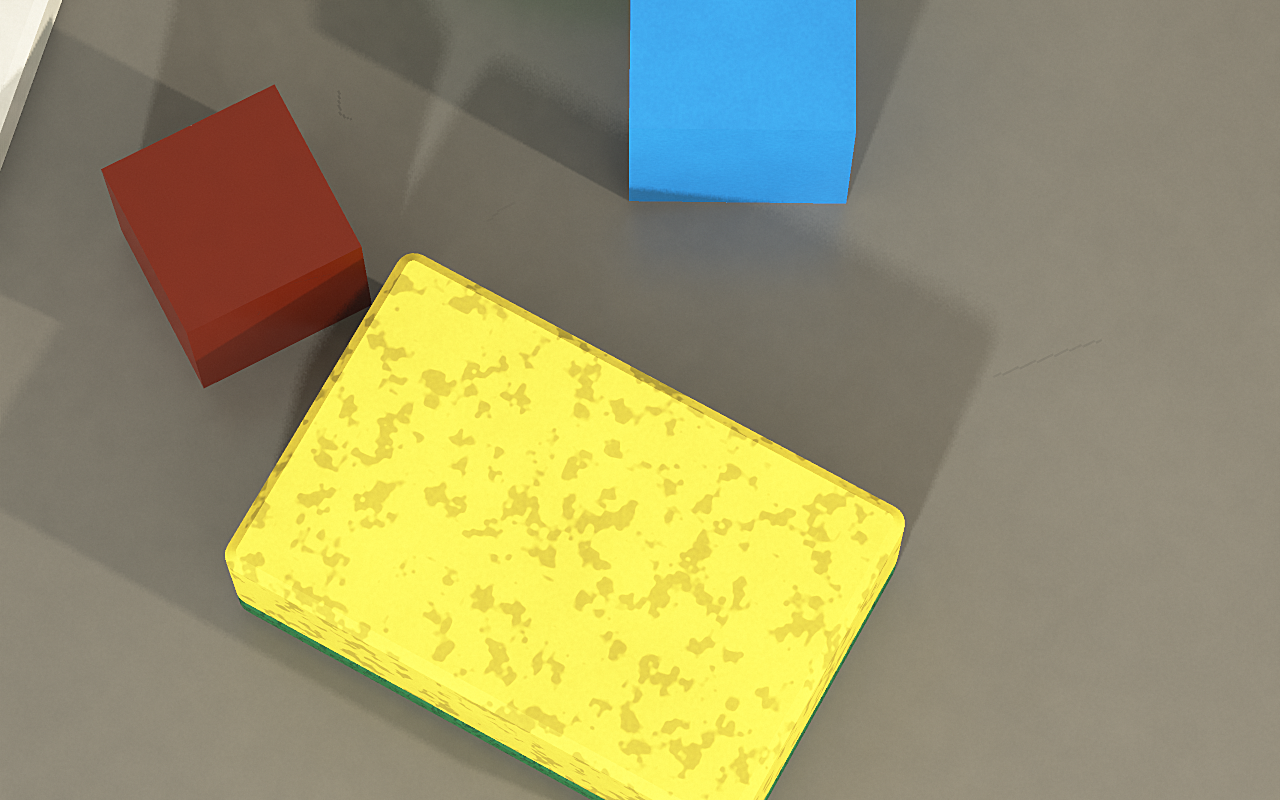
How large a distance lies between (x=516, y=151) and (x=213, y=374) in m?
0.069

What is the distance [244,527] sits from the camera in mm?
797

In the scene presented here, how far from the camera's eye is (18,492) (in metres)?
0.831

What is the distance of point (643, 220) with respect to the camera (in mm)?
846

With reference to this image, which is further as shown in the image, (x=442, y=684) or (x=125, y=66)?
(x=125, y=66)

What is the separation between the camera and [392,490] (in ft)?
2.618

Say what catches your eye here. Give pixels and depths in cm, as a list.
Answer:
- sponge (561,550): 79.5 cm

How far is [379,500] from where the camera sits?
0.797 meters

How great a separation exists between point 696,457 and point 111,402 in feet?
0.364

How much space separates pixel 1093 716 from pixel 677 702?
0.080 metres

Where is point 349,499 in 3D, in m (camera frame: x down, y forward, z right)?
(0.017, 0.797, -0.050)

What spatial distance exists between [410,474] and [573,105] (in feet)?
0.294

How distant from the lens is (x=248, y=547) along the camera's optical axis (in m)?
0.795

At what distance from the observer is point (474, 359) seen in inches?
31.67

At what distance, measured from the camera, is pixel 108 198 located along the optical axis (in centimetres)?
84.7

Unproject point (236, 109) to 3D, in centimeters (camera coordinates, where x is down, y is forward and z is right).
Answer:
(-5.1, 81.6, -7.1)
